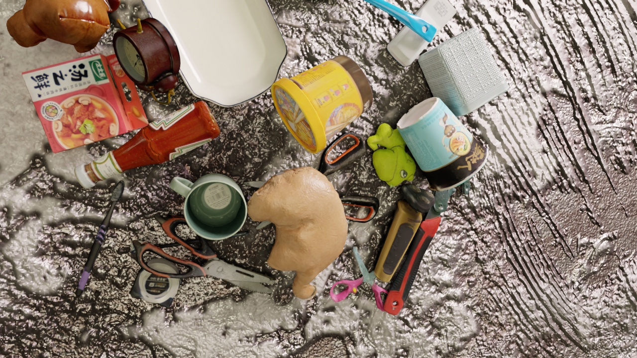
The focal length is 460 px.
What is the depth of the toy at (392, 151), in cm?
75.1
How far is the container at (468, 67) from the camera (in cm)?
73.1
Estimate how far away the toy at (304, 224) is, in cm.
70.4
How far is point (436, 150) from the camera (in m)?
0.664
